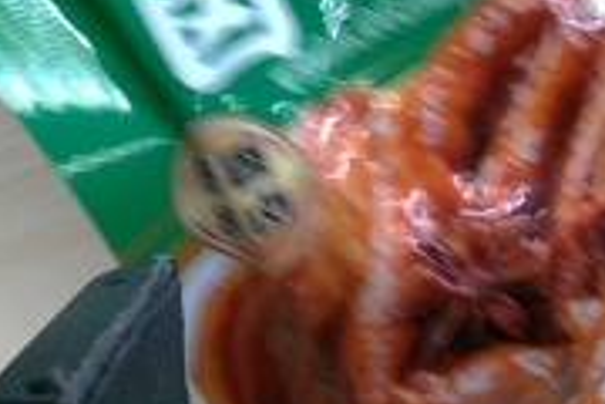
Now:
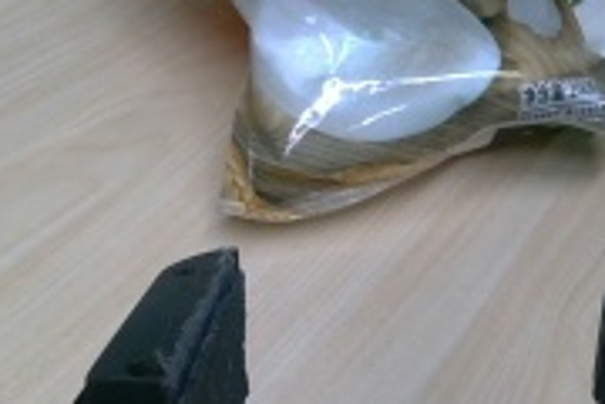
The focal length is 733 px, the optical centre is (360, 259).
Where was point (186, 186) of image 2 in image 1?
hidden
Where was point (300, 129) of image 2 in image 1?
hidden
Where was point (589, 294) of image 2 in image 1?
out of view
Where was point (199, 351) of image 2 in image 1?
on the gripper
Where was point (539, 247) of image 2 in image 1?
out of view
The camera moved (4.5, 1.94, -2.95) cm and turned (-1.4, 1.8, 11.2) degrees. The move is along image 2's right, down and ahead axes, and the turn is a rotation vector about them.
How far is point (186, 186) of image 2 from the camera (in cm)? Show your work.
In image 1: hidden, so can't triangulate
Depth by eye ≈ 24.0 cm
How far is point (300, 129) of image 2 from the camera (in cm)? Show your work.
In image 1: hidden, so can't triangulate
Depth by eye ≈ 22.4 cm
